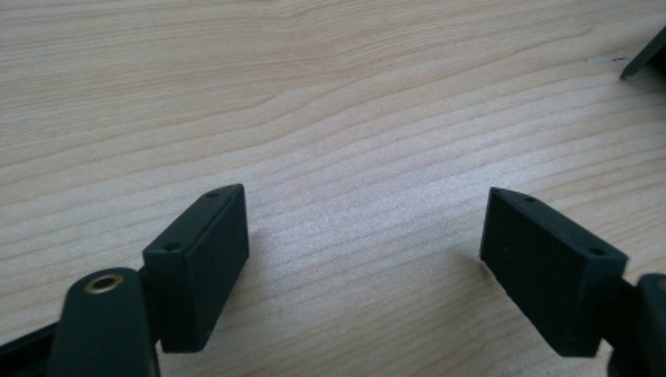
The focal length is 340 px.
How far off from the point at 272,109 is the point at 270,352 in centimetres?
8.9

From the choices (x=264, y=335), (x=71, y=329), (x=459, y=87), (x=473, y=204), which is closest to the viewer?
(x=71, y=329)

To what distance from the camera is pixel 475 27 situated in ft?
0.54

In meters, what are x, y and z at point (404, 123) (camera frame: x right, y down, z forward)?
(0.028, -0.026, 0.136)

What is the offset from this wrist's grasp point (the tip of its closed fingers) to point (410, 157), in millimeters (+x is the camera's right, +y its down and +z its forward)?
(20, -19, 15)

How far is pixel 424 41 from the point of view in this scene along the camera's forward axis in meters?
0.16

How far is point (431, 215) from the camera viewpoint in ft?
0.39

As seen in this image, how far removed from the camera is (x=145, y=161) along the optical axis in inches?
4.89

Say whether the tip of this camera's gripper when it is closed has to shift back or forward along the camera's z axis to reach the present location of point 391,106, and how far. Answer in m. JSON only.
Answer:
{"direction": "forward", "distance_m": 0.027}

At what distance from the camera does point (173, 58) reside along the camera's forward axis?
148mm

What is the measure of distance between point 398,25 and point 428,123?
59 millimetres

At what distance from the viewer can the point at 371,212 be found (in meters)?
0.12

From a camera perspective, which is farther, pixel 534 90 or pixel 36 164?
pixel 534 90

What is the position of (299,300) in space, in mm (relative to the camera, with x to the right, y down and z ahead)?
(-10, 34, 104)

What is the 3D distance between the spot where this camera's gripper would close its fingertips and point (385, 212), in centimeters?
1.0

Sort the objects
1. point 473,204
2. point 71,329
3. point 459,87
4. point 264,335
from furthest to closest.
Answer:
point 459,87
point 473,204
point 264,335
point 71,329

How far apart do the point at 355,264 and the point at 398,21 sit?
0.402 feet

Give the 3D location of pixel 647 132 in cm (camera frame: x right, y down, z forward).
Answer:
(12.8, -2.3, 13.7)

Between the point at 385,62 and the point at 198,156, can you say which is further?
the point at 385,62

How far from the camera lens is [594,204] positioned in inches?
4.78

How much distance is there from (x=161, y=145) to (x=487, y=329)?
128 mm

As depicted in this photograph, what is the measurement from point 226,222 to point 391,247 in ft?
0.18

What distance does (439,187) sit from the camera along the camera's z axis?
12.3 centimetres

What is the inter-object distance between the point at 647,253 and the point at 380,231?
3.53 inches

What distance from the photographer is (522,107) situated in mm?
142

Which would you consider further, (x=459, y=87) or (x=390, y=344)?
(x=459, y=87)

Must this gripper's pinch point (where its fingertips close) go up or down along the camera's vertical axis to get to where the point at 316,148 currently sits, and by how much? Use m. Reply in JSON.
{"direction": "up", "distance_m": 0.023}
